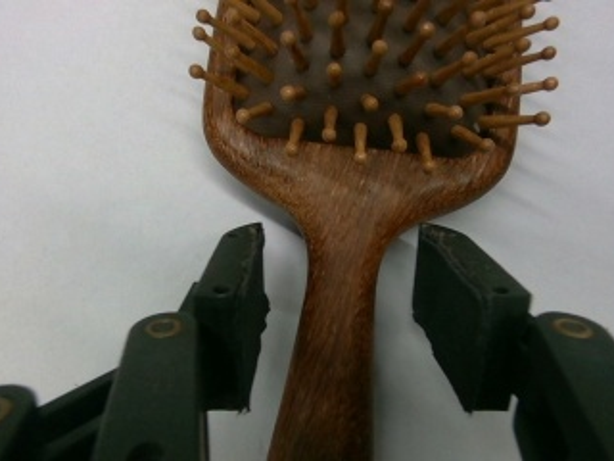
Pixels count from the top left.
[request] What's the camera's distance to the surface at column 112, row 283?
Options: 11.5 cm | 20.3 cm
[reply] 11.5 cm
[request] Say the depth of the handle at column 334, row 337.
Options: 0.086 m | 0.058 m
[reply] 0.086 m
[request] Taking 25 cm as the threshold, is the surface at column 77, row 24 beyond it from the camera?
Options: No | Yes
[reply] No
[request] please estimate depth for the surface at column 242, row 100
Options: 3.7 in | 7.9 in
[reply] 3.7 in
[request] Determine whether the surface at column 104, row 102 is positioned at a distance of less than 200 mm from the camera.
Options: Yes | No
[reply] Yes
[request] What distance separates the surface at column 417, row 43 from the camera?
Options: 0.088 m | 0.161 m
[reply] 0.088 m
